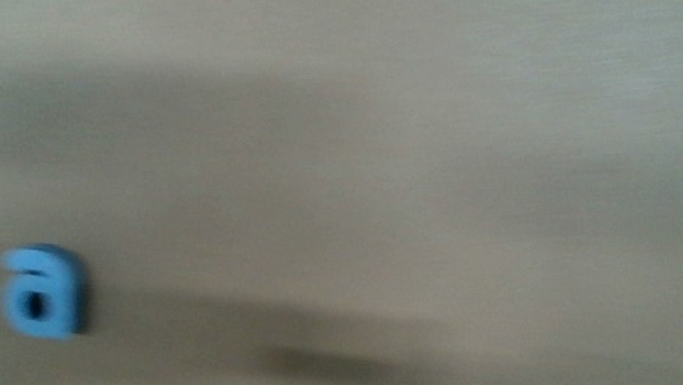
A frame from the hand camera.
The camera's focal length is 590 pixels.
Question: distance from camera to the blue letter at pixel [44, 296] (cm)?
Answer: About 21.1 cm

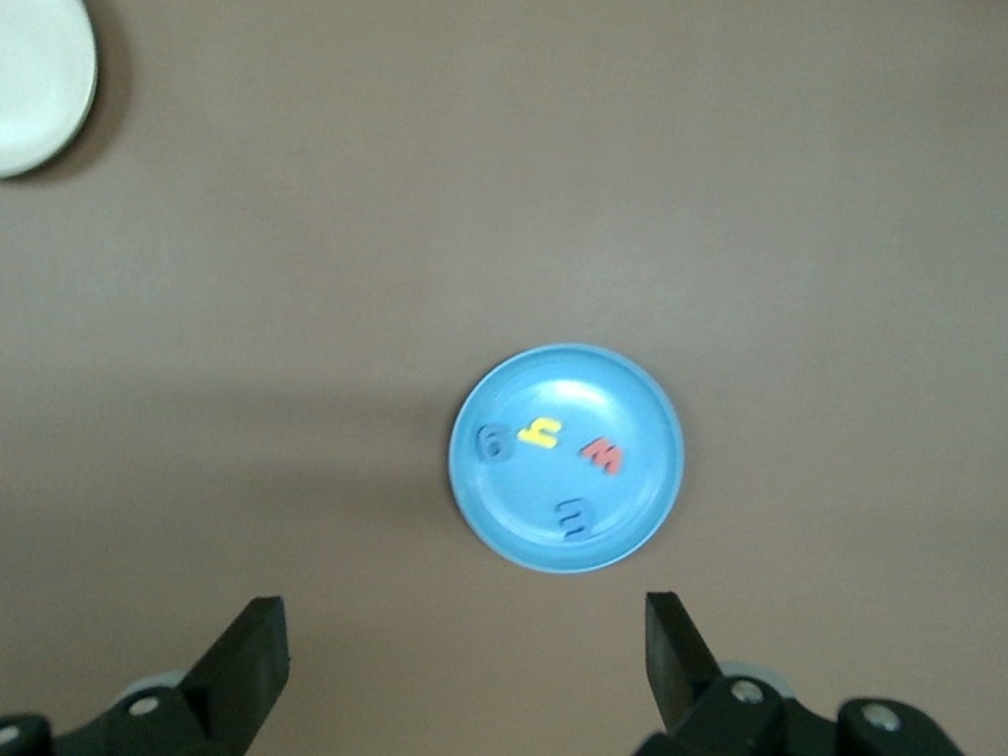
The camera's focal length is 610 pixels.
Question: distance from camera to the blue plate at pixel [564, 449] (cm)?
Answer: About 53.6 cm

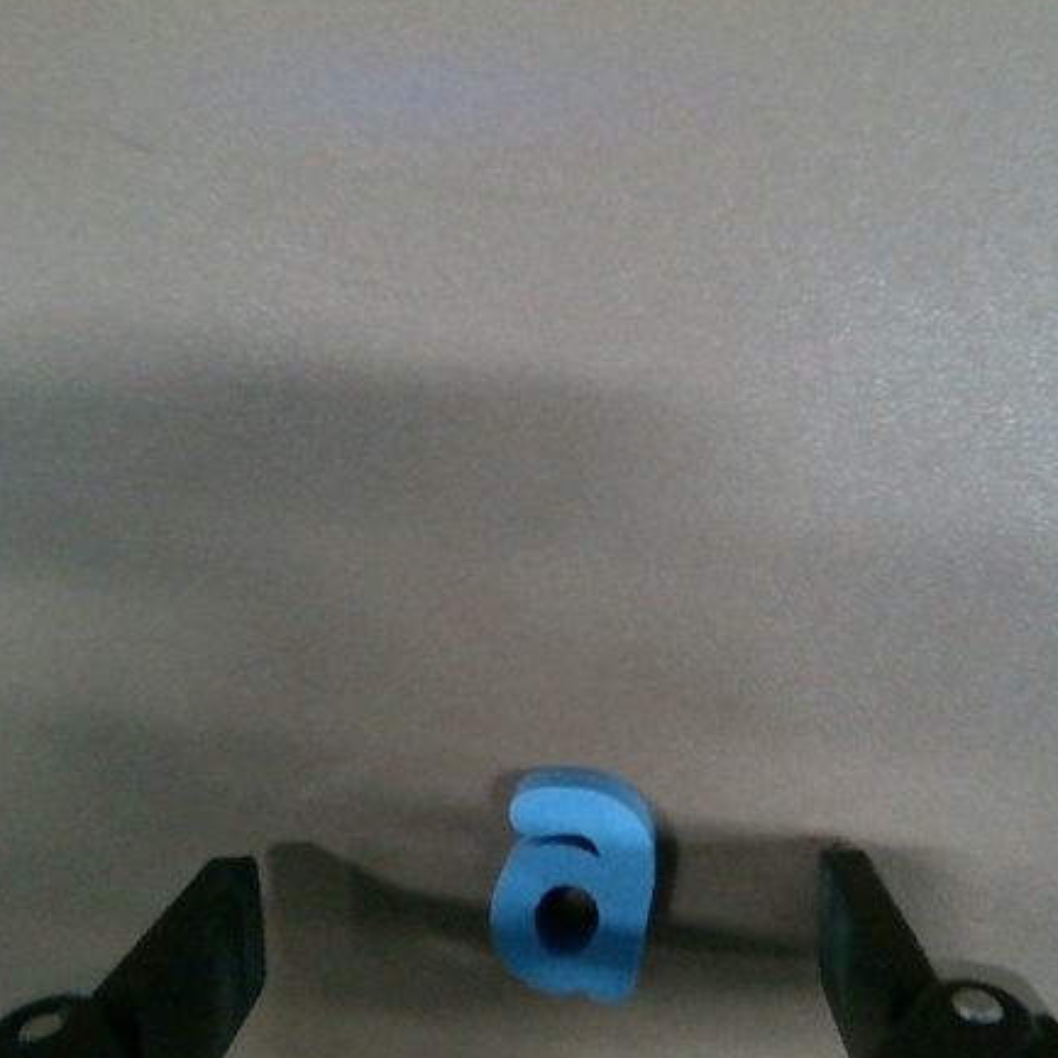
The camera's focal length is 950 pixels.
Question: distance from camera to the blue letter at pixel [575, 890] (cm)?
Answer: About 14.9 cm

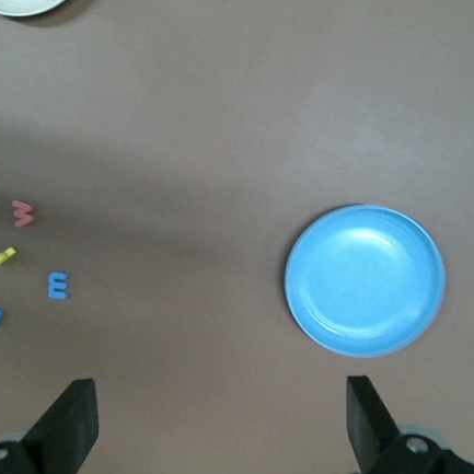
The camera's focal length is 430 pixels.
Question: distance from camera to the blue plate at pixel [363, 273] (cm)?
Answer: About 55.2 cm

